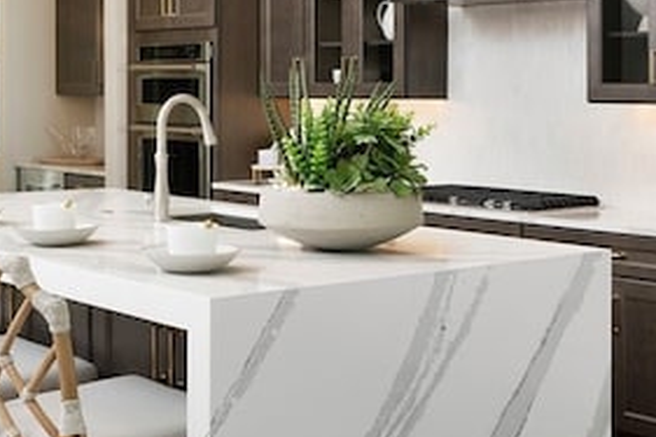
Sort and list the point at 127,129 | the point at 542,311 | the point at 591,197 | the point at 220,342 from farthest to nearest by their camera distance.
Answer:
the point at 127,129
the point at 591,197
the point at 542,311
the point at 220,342

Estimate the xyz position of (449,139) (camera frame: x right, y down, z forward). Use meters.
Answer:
(0.57, -0.37, 6.03)

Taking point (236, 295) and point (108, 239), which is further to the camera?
point (108, 239)

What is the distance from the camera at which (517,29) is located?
5.64m

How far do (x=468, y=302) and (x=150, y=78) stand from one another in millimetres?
4272

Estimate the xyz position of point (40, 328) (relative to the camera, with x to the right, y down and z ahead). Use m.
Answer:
(-0.84, 0.32, 3.80)

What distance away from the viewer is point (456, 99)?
596 cm

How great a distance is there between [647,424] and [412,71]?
1982mm

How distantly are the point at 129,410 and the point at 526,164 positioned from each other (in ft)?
10.5

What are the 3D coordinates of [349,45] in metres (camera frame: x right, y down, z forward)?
(0.10, -0.80, 5.97)

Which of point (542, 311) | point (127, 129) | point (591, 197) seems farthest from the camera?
point (127, 129)

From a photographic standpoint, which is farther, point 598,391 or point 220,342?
point 598,391

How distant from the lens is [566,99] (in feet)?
18.0

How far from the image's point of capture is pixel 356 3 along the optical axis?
593cm

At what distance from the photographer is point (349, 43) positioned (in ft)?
19.6

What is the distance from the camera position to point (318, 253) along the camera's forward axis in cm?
310

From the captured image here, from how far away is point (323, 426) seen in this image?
8.70 ft

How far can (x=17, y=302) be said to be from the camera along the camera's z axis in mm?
3833

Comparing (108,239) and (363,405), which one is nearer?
(363,405)

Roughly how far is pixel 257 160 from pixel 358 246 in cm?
372

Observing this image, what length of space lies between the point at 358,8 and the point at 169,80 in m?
1.29

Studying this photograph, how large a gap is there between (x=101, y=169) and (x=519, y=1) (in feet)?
8.98

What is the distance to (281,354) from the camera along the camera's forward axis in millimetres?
2560
